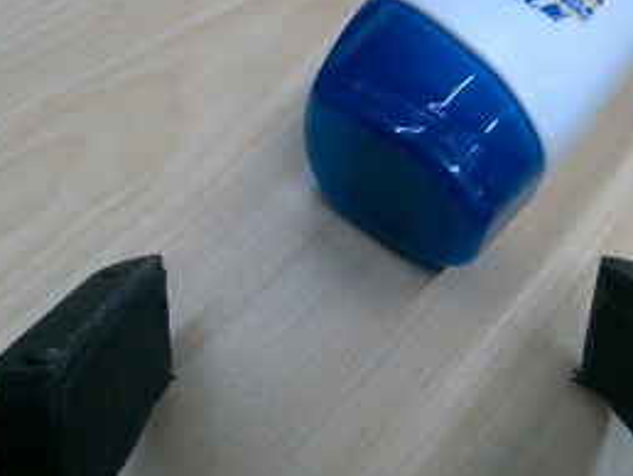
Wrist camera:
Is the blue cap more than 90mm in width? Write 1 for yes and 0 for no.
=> 0
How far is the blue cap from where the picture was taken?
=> 92mm
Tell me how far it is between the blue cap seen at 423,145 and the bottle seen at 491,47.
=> 23mm
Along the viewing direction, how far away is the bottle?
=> 96mm
